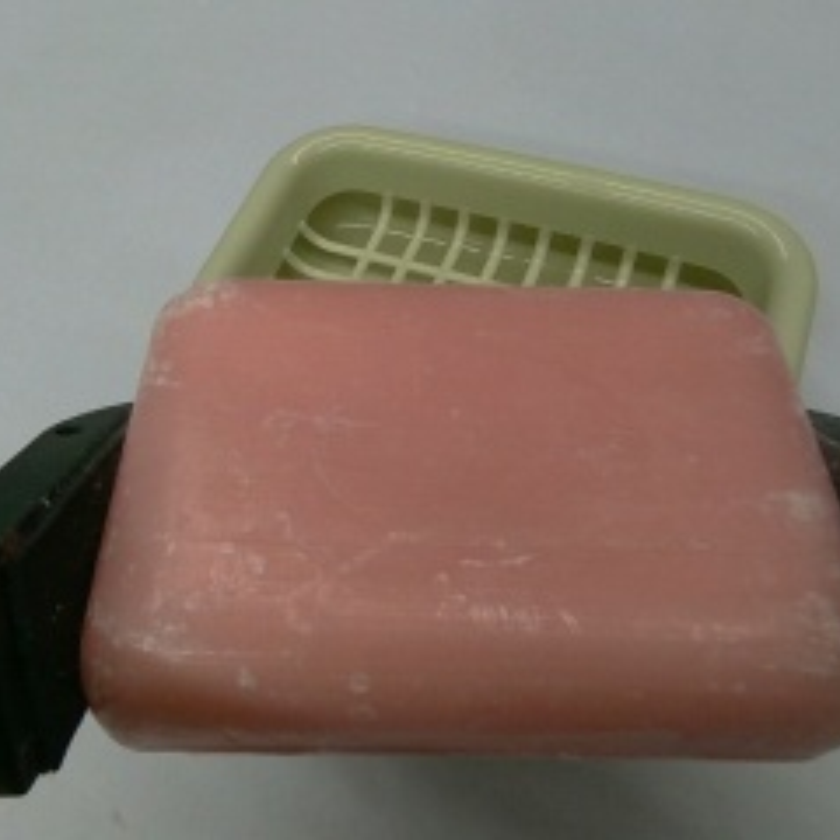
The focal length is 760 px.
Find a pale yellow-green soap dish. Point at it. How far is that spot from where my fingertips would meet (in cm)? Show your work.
Where the fingertips would meet: at (454, 464), depth ≈ 11.2 cm
Pale yellow-green soap dish: at (775, 264), depth ≈ 15.0 cm
Forward = object depth - fingertip depth = 15.0 - 11.2 = 3.8 cm
Right of the fingertips ≈ 6.7 cm
Down from the fingertips ≈ -3.7 cm
Straight-line distance = √(forward² + right² + down²) = √(3.8² + 6.7² + (-3.7)²) = 8.5 cm
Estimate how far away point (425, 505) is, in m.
0.071
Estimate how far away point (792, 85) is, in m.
0.213
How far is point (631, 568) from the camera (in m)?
0.068
